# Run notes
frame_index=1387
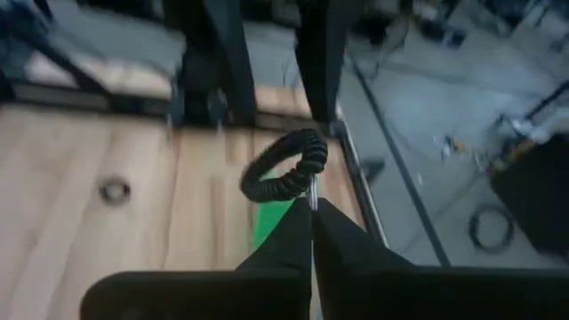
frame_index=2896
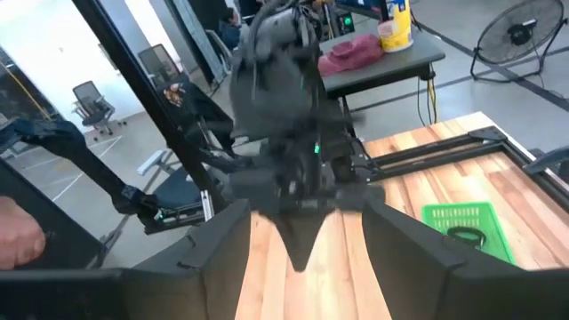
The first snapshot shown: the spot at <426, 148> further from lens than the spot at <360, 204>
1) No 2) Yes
2)
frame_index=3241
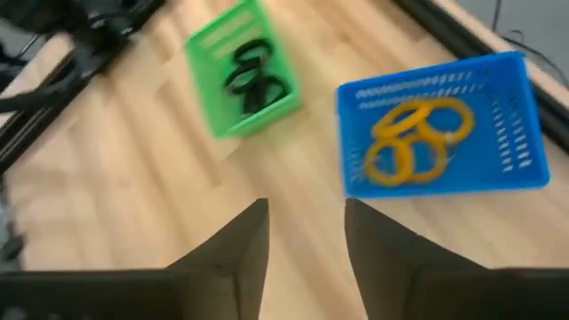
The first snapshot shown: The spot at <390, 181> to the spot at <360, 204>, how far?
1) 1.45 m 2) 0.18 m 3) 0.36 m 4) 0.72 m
1)
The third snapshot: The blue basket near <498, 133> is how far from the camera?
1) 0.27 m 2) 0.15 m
1)
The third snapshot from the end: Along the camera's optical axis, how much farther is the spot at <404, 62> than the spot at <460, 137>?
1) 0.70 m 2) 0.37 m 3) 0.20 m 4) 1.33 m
1)
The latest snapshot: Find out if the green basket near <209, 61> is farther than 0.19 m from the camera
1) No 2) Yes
2)
